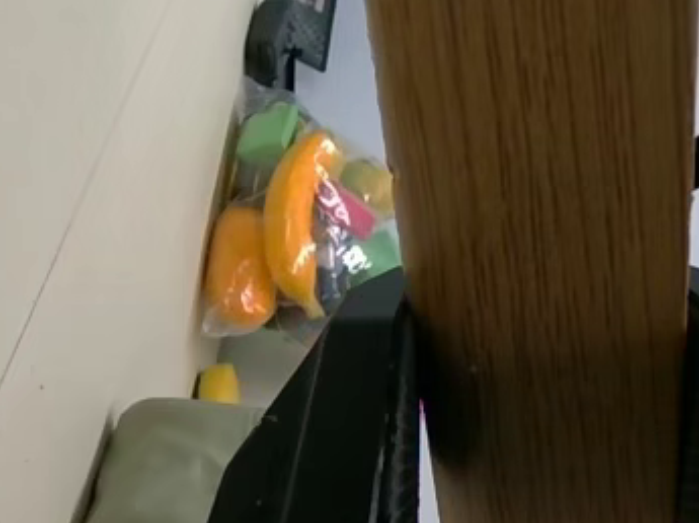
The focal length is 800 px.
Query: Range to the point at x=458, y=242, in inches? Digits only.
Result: 3.0
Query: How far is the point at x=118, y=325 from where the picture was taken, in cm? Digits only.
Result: 36.7
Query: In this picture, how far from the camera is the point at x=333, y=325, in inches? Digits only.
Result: 3.2
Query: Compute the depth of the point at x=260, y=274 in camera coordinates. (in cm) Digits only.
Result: 51.5
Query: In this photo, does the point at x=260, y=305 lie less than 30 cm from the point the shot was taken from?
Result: nope
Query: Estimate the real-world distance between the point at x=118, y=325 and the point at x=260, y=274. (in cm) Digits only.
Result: 15.6
